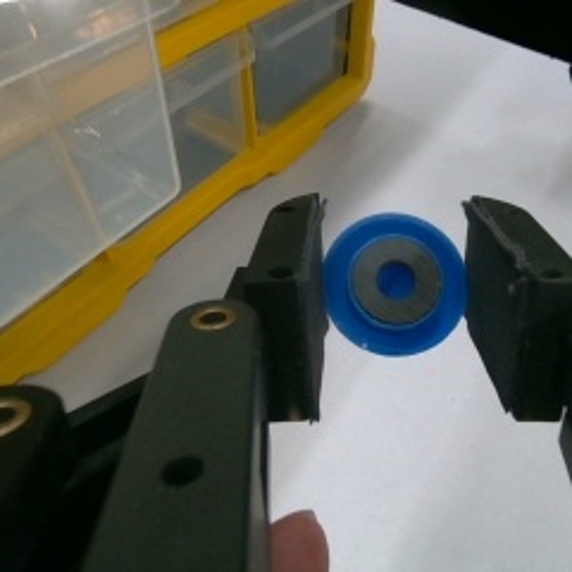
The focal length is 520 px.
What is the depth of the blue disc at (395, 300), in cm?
10.0
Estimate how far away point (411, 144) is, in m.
0.405
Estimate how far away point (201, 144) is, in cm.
29.9
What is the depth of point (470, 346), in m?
0.291
